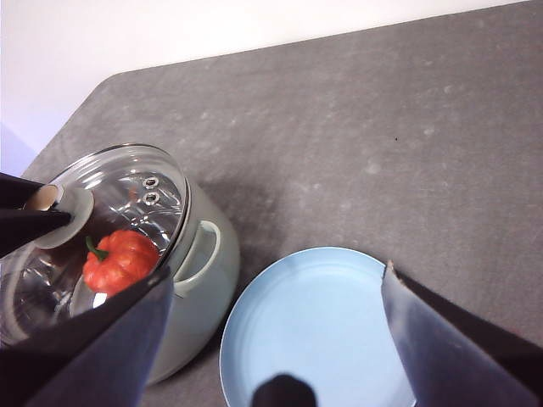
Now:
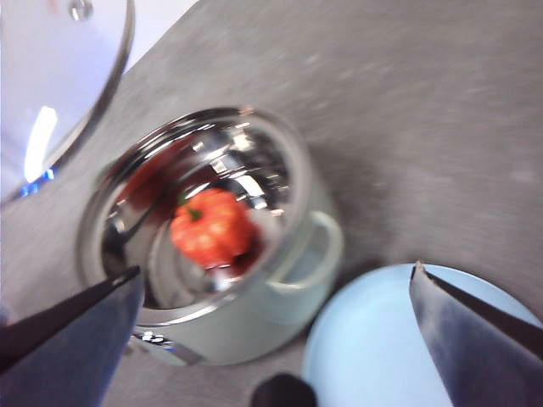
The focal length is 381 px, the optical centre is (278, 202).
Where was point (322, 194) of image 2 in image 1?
[210, 210]
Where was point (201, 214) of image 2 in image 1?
[109, 253]
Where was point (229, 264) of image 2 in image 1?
hidden
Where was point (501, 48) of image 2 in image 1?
[345, 81]
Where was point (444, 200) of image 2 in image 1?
[318, 201]
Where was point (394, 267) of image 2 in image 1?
[283, 259]
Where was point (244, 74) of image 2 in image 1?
[148, 137]
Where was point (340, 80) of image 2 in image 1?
[229, 126]
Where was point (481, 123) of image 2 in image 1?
[337, 138]
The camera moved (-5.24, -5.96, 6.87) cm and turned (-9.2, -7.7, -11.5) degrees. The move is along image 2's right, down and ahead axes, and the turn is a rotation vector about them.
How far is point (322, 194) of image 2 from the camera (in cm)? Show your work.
Same point in image 1: (210, 210)
Lens distortion: small
Without the rotation = (210, 210) rotated by (9.2, 7.7, 11.5) degrees = (267, 140)
Shift in x = 267 - 322 = -55 px
Pixels from centre = 267 - 278 = -11 px
Depth = (focal length × move right - pixels from centre × move ahead) / shift = (381 × (-5.24) - (-11) × 6.87) / (-55) = (-1996.44 - (-75.57)) / (-55) = -1920.87 / (-55) = 34.9 cm
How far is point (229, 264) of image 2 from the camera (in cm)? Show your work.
Same point in image 1: hidden, so can't triangulate
Depth by eye ≈ 37.6 cm
